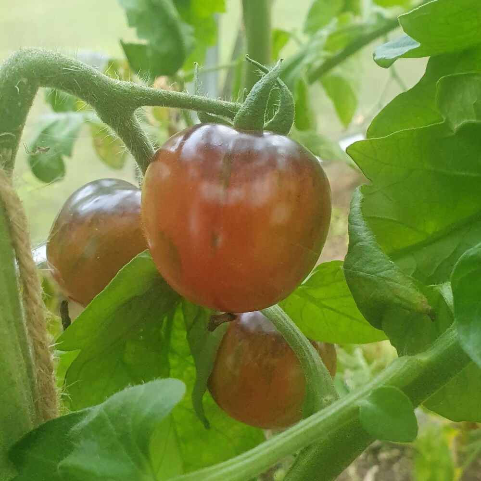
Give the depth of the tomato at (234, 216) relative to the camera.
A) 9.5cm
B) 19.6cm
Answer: B
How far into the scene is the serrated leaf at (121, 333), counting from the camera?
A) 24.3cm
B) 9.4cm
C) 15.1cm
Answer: A
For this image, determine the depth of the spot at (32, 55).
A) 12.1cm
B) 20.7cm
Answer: B
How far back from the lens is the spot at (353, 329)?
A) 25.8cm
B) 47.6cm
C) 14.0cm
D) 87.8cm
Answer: A
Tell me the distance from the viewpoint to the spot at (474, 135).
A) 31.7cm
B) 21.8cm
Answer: B
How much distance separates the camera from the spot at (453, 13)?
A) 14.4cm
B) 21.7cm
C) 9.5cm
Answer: B
